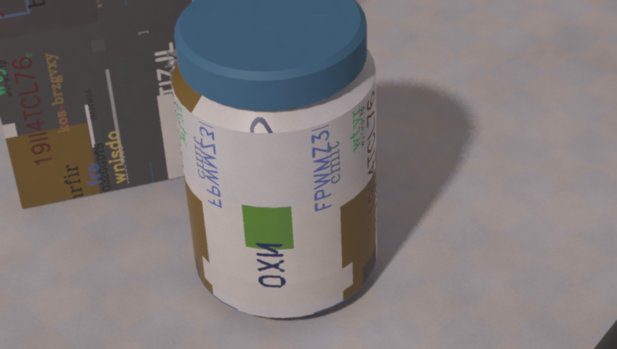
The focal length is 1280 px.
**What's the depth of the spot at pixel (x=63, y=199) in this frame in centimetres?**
~51.3 centimeters

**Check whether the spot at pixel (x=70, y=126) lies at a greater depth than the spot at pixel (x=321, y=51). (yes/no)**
yes

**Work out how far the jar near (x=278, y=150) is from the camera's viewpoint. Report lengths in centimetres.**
~40.3 centimeters

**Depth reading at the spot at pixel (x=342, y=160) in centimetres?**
~41.5 centimeters

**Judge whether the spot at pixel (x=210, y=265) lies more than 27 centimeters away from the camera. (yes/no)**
yes

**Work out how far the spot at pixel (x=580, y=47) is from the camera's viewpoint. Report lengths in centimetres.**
~58.4 centimeters

